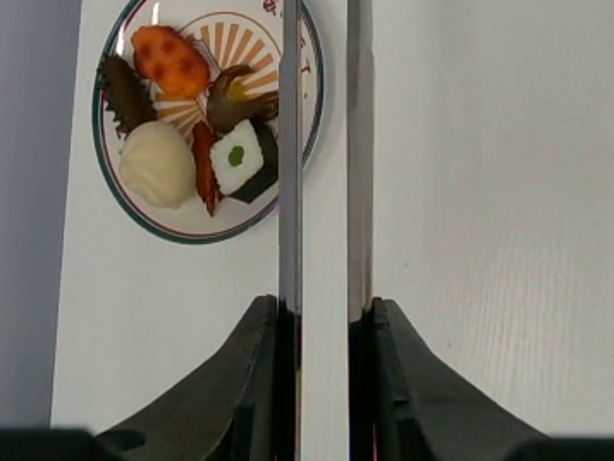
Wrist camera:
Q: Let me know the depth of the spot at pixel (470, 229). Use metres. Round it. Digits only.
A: 0.39
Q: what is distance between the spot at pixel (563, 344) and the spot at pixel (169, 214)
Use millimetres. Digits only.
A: 277
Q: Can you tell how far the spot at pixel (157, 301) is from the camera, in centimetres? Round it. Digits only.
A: 51
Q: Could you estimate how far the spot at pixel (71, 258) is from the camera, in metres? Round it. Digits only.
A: 0.56
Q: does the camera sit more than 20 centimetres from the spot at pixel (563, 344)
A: Yep
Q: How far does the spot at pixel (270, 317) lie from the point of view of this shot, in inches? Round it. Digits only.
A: 5
